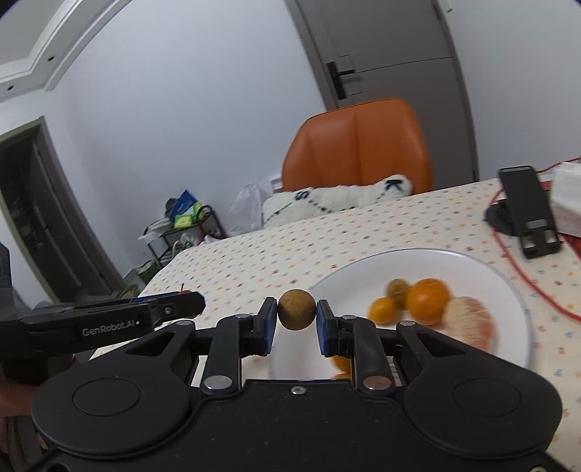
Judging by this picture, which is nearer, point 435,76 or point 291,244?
point 291,244

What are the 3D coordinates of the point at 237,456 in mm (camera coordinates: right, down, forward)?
(-11, 37, 35)

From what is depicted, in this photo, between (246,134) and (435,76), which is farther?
(246,134)

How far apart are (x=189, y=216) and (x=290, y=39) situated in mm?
1359

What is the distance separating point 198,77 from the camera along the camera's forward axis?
1.47 metres

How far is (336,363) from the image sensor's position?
0.20 metres

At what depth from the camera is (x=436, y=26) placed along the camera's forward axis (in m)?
1.05

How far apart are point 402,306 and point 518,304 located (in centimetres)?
10.8

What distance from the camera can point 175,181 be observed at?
190.5cm

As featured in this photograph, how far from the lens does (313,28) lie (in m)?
1.21

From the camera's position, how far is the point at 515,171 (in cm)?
25.2

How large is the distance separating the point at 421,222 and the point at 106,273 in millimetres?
2989

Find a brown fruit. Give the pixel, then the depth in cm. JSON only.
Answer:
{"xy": [296, 309], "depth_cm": 13.5}

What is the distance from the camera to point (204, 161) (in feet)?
5.87

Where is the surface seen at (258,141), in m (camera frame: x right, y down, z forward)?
(-0.265, -0.638, 1.658)

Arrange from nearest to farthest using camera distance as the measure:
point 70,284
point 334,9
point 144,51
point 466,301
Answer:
point 466,301 → point 334,9 → point 144,51 → point 70,284

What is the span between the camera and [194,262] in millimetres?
524

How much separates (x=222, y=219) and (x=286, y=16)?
59.33 inches
